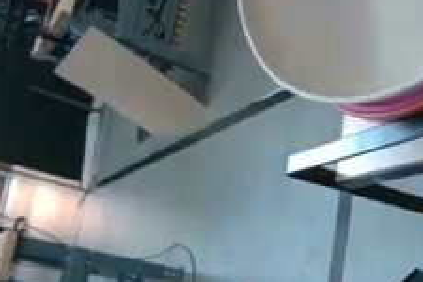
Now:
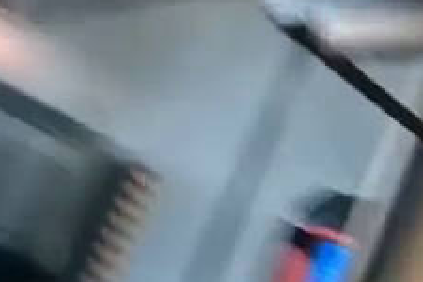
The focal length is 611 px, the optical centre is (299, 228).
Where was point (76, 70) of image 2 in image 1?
[156, 220]
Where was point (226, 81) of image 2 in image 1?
[291, 192]
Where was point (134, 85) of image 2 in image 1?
[210, 219]
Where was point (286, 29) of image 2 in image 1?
[310, 176]
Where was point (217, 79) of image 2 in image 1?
[282, 193]
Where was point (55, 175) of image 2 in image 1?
out of view
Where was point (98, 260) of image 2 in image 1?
out of view
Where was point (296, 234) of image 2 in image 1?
out of view
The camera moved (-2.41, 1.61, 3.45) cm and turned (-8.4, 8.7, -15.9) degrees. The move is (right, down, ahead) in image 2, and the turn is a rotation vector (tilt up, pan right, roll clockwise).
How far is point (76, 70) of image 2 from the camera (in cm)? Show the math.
Same point in image 1: (156, 220)
Lens distortion: small
With the camera's turn undone = (156, 220) rotated by (8.4, -8.7, 15.9) degrees = (72, 73)
Disparity in x = 72 − 76 = -4 px, too small to triangulate
Depth ≈ 354.2 cm
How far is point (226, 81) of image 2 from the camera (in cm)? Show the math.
Same point in image 1: (291, 192)
Lens distortion: small
With the camera's turn undone = (291, 192) rotated by (8.4, -8.7, 15.9) degrees = (221, 87)
Disparity in y = 87 − 81 = 6 px, too small to triangulate
Depth ≈ 241.5 cm
